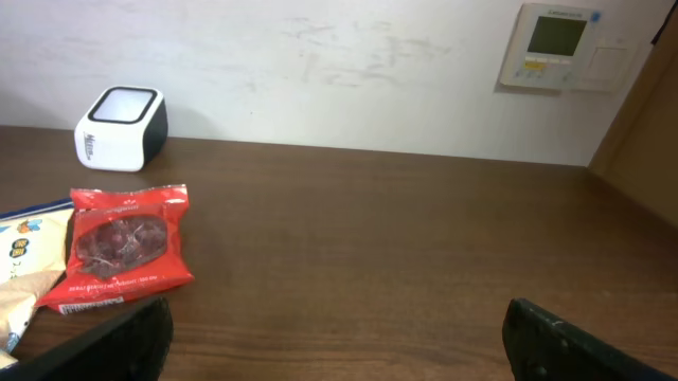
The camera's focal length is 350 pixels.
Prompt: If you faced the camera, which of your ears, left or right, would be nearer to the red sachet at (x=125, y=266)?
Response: right

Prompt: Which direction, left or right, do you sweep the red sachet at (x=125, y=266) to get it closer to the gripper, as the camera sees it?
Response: right

